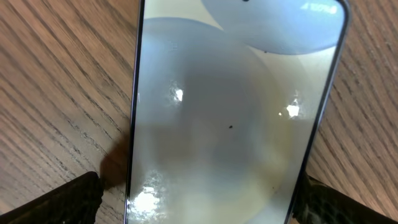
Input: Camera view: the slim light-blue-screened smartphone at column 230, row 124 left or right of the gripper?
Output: right
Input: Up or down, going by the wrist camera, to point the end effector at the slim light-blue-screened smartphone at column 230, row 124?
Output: up
